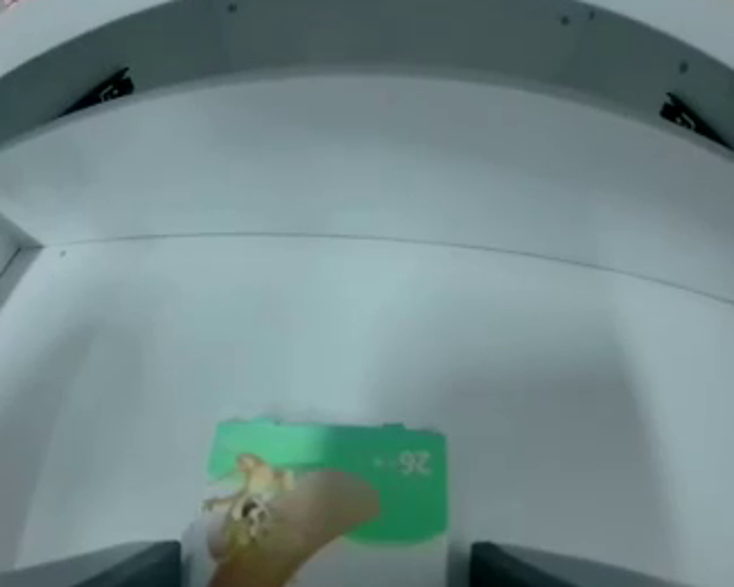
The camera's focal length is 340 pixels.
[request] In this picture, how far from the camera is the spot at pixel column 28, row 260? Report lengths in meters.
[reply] 0.178 m
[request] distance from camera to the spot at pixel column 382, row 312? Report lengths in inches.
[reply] 5.8 in
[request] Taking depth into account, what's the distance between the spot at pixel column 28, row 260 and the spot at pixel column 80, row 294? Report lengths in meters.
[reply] 0.086 m
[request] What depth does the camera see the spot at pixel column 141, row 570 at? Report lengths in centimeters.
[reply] 4.6 cm
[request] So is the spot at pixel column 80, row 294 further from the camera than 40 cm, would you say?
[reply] nope
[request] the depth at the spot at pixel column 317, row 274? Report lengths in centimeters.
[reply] 16.1 cm
